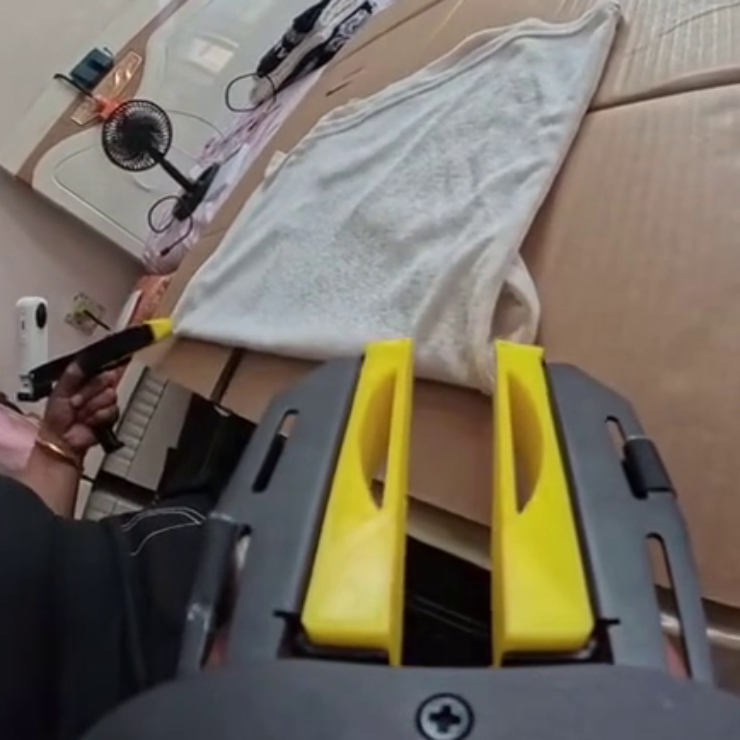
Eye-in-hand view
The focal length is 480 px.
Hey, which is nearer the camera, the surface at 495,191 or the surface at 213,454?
the surface at 495,191
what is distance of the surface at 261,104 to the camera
1.67 meters
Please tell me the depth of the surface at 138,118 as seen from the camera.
1.35 meters
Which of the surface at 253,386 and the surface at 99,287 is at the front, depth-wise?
the surface at 253,386
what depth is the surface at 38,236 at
1.67 meters
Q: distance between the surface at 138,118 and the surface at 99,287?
0.76 meters
